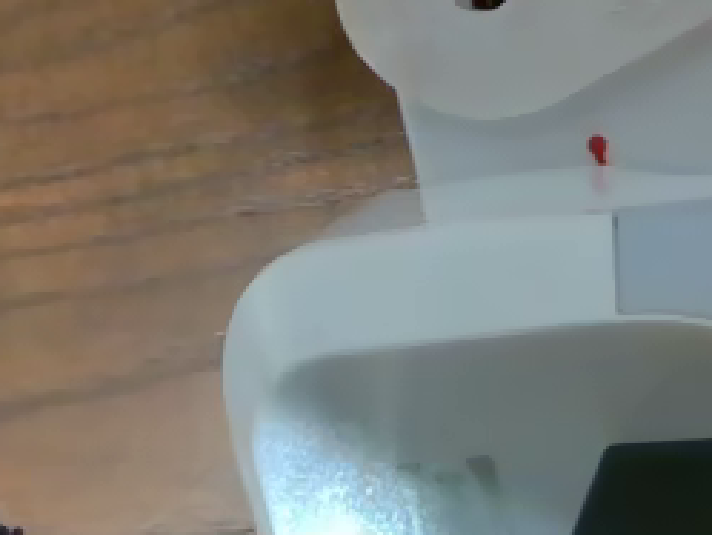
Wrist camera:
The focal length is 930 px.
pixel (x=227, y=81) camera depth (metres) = 0.136
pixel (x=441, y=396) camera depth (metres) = 0.076
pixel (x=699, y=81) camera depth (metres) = 0.090
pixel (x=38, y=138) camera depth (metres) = 0.150
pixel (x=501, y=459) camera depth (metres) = 0.075
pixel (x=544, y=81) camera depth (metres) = 0.094
